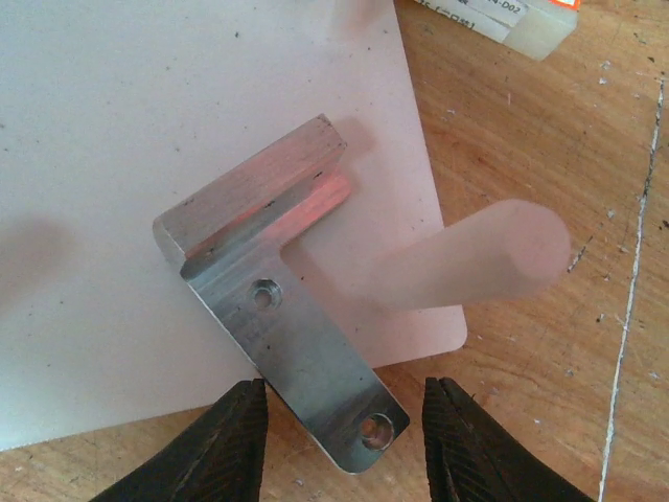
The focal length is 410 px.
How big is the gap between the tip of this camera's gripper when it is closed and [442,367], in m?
0.04

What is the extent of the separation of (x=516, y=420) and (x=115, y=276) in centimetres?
12.1

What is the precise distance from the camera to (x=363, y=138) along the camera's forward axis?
114 mm

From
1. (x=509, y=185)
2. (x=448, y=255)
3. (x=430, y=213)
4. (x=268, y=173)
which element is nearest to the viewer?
(x=448, y=255)

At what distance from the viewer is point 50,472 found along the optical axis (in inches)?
3.89

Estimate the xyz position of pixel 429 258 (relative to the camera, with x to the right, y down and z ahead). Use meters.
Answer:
(0.016, 0.001, 0.075)

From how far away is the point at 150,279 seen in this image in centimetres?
9.6

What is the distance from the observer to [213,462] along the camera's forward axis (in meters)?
0.06

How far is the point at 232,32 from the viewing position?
0.361 ft

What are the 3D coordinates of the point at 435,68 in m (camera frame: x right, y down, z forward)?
(0.033, -0.065, 0.142)

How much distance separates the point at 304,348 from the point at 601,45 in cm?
16.7

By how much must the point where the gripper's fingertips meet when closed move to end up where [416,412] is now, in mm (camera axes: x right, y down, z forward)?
(21, 13, 24)

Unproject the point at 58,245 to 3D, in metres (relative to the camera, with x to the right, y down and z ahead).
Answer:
(-0.066, -0.003, 0.093)

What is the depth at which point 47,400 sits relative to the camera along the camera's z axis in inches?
3.53

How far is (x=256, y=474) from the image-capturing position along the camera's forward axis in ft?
0.28

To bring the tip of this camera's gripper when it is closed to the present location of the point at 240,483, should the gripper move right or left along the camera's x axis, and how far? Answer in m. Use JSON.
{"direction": "left", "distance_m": 0.020}

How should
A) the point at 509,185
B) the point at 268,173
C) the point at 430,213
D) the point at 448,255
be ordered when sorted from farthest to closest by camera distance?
the point at 509,185 → the point at 430,213 → the point at 268,173 → the point at 448,255

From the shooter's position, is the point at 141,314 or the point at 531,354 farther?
the point at 531,354

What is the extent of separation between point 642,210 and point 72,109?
0.19 meters

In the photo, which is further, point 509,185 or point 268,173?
point 509,185

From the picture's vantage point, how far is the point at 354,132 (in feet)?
0.37

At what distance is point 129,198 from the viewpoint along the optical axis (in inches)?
3.86

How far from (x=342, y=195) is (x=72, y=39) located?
7.8cm

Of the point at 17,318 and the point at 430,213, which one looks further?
the point at 430,213

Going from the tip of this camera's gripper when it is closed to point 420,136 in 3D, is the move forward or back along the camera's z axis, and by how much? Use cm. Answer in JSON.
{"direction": "forward", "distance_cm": 2.3}

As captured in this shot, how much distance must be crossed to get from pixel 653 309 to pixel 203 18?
6.84 inches

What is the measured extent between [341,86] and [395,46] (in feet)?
0.08
